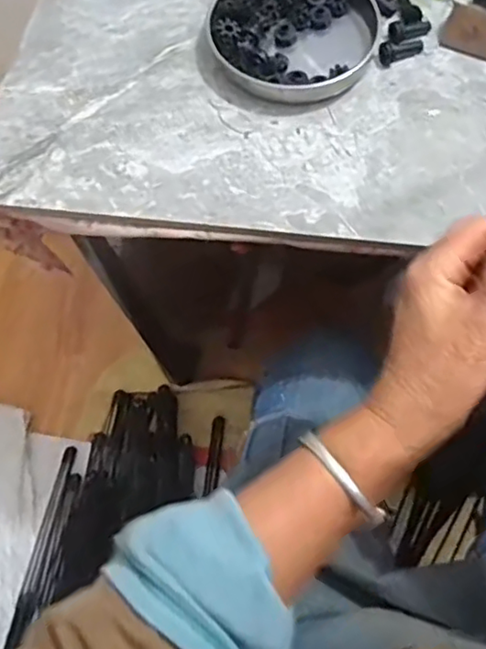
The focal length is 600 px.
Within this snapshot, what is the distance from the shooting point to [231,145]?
1.482 feet

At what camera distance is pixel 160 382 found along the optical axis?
1151 millimetres

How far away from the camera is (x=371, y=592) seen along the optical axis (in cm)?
48.6

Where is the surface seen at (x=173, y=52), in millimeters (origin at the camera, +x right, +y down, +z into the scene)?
(-58, -230, 487)

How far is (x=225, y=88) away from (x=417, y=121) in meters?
0.160

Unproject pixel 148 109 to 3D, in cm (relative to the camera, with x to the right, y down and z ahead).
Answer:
(-7.4, -17.3, 46.9)

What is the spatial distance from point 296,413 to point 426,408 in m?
0.284

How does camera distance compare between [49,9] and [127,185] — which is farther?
[49,9]

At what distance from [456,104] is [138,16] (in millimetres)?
286

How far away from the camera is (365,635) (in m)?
0.479

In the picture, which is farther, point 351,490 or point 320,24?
point 320,24

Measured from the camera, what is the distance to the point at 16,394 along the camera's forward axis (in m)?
1.216

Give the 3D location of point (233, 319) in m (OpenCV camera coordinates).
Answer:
(-0.012, -0.017, 1.136)

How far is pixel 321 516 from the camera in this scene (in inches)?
11.44

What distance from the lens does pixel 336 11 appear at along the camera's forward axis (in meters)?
0.485

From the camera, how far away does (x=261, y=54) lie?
463 mm

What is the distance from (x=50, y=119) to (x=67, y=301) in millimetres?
756

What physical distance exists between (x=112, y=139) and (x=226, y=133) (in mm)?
87

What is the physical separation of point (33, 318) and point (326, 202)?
2.972 ft

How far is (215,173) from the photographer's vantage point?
44.4 centimetres

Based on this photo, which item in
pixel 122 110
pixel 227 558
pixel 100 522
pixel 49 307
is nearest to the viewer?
pixel 227 558

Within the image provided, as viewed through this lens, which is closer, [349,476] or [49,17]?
[349,476]

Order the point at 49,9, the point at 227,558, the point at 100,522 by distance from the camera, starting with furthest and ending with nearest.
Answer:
the point at 100,522 > the point at 49,9 > the point at 227,558
